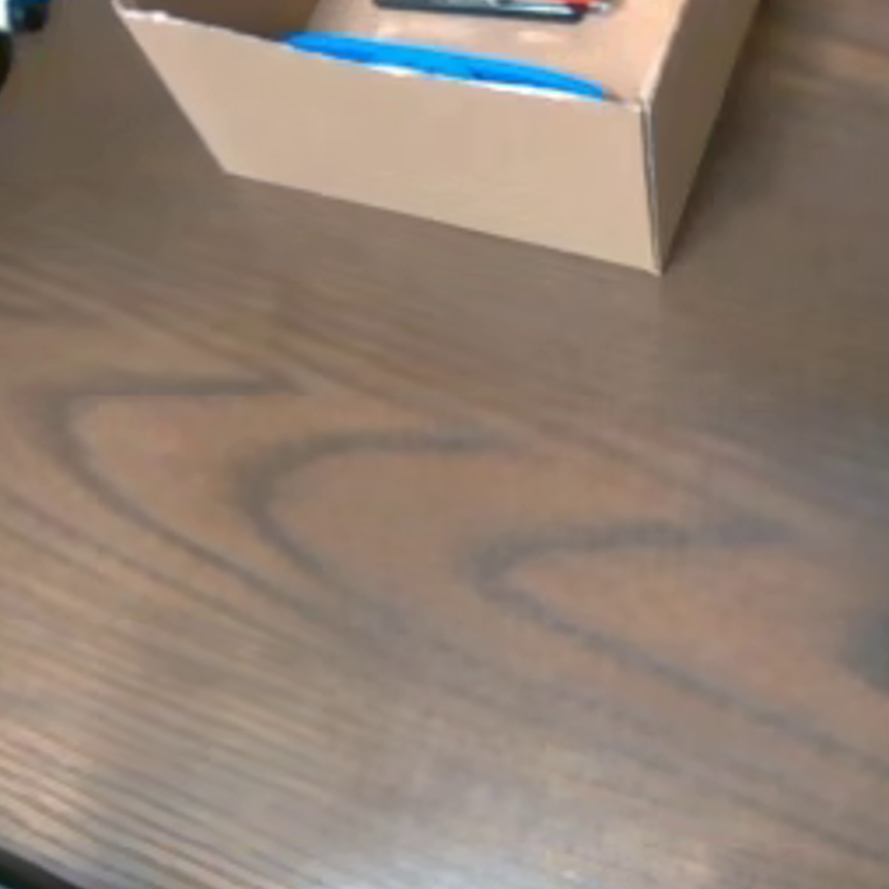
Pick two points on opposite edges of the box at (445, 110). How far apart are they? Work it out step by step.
Physical span ≈ 19.9 cm
Opposite edges: (187, 110), (715, 110)
Apparent span = 715 − 187 = 528 px
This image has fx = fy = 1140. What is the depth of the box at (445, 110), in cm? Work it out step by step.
Distance = focal length × physical span / apparent span = 1140 × 19.9 / 528 = 43.0 cm
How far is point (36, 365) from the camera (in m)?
0.464
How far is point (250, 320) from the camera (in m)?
0.455
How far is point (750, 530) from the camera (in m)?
0.402
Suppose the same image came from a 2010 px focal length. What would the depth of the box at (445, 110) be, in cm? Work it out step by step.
Distance = focal length × physical span / apparent span = 2010 × 19.9 / 528 = 75.8 cm
